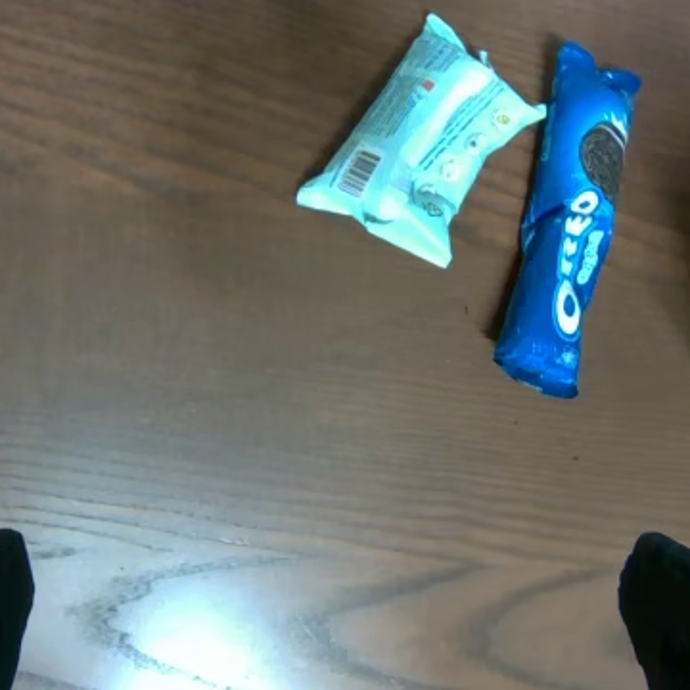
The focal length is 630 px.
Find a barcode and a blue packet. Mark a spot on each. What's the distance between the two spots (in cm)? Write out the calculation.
Barcode: at (359, 171), depth ≈ 31.0 cm
Blue packet: at (568, 221), depth ≈ 33.4 cm
Gap in the image plane ≈ 11.5 cm
Depth gap = 33.4 - 31.0 = 2.4 cm
Distance = sqrt(gap in the image plane^2 + depth gap^2) = sqrt(11.5^2 + 2.4^2) = 11.7 cm
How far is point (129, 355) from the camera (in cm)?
31.6
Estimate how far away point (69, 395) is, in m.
0.310
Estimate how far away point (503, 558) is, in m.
0.358
